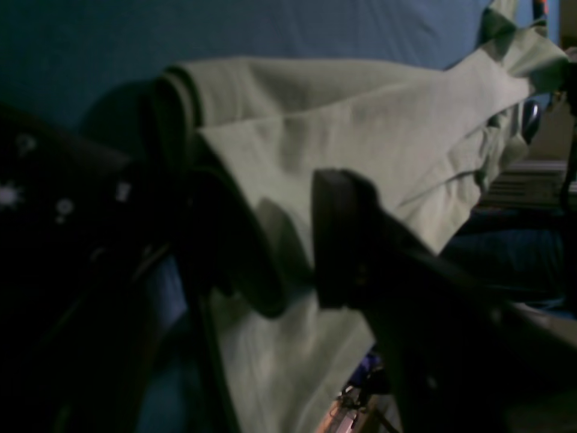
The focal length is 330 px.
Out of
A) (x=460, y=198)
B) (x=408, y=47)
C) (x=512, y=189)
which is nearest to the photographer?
(x=408, y=47)

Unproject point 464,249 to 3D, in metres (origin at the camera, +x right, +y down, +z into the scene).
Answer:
(0.529, 0.099, 1.001)

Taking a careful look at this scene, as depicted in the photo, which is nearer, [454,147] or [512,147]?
[454,147]

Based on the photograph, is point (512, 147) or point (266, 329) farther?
point (512, 147)

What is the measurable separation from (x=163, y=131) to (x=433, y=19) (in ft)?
0.849

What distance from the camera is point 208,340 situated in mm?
131

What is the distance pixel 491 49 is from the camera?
0.366 metres

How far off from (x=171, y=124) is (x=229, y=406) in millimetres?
118

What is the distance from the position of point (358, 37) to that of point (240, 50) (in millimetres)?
92

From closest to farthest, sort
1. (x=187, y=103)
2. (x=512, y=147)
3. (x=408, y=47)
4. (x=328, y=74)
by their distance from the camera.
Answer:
1. (x=187, y=103)
2. (x=328, y=74)
3. (x=408, y=47)
4. (x=512, y=147)

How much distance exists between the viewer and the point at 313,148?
0.449ft

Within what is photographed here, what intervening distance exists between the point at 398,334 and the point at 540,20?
31.05 inches

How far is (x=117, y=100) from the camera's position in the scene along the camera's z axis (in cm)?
10.0

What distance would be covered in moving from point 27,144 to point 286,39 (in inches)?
4.57

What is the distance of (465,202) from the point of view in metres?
0.393

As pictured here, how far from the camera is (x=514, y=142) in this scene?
0.530 metres

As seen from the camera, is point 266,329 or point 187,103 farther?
point 266,329

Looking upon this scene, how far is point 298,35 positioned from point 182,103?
0.262 ft

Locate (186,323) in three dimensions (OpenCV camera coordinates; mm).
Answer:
(-41, 42, 127)

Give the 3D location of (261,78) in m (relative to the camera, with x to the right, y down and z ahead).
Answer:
(-0.010, -0.052, 0.124)

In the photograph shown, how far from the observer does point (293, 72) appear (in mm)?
136

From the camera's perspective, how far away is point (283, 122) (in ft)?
0.411

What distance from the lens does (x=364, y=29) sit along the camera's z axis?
0.640 feet
